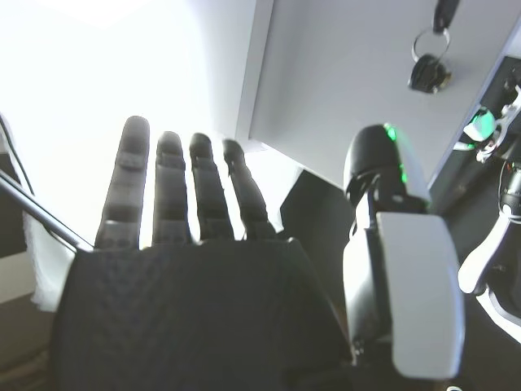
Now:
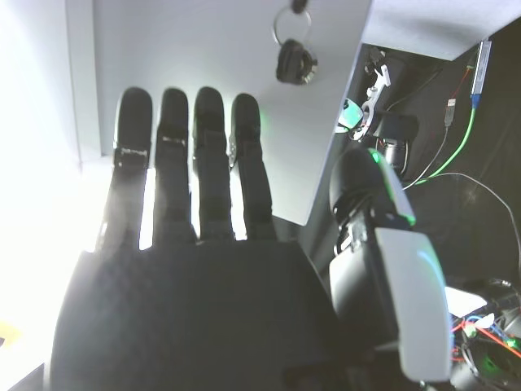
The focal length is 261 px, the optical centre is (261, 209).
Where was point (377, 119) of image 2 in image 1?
[509, 140]
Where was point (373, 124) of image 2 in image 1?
[503, 145]
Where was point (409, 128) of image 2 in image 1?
out of view
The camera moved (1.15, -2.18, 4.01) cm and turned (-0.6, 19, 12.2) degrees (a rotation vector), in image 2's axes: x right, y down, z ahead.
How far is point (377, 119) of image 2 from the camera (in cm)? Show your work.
Same point in image 1: (509, 140)
Lens distortion: too large to triangulate
Depth ~ 49.5 cm
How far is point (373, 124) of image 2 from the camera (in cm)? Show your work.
Same point in image 1: (503, 145)
Lens distortion: too large to triangulate
Depth ~ 49.9 cm
